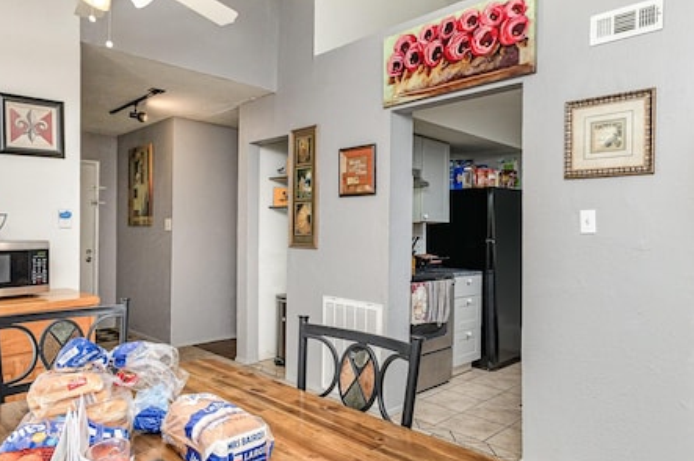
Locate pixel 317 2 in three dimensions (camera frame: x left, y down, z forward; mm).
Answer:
(236, -1778, 3813)

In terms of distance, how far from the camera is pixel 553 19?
8.06ft

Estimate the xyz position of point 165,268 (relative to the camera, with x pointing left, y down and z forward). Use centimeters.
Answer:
(189, 40, 497)

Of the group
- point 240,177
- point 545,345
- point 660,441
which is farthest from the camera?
point 240,177

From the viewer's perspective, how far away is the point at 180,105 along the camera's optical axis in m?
4.60

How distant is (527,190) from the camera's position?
8.34ft

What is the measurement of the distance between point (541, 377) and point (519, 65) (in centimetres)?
161

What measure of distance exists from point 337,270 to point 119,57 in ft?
7.02

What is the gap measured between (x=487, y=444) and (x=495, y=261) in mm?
1995

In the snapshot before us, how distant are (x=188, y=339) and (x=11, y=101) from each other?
297 centimetres

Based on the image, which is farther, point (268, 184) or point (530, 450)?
point (268, 184)

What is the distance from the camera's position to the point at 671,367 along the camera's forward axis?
6.82 ft

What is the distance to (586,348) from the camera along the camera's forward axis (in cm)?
231

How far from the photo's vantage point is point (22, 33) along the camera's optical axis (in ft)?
9.27

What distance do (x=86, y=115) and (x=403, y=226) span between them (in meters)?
3.62

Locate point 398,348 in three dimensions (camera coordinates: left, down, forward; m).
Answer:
(-0.16, 0.36, 1.46)

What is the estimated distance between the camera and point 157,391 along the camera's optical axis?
1.23 metres

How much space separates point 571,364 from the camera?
2364 mm

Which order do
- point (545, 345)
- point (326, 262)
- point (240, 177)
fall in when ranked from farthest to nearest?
point (240, 177), point (326, 262), point (545, 345)

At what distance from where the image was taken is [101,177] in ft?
18.9

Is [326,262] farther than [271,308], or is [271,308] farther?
[271,308]

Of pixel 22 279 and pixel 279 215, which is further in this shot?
pixel 279 215

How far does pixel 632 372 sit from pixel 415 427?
1421 mm
